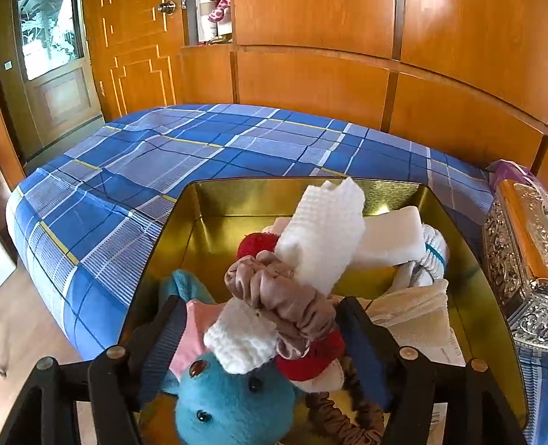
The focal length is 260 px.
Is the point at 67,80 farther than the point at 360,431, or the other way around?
the point at 67,80

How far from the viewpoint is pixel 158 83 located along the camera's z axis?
1162 mm

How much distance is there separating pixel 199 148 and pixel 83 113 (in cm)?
329.3

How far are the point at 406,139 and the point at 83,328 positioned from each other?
2.017 ft

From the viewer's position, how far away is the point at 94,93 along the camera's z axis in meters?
2.52

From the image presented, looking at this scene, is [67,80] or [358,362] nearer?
[358,362]

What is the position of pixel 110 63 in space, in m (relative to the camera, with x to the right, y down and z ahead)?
(-0.997, -1.003, 1.188)

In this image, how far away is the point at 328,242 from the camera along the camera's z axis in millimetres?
122

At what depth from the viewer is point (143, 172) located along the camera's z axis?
0.39 meters

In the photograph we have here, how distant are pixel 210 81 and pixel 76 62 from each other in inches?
121.00

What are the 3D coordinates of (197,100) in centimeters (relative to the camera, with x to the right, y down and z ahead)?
(-22.5, -36.9, 71.1)

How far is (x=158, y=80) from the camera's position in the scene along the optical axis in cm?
115.1

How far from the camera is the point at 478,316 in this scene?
0.544ft

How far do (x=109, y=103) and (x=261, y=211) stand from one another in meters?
1.76

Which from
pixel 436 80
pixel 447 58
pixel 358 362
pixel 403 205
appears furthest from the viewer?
pixel 436 80

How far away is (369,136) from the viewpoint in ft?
1.57

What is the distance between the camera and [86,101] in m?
2.47

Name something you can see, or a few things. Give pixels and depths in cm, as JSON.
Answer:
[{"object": "gold tin", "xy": [473, 272], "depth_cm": 18.3}]
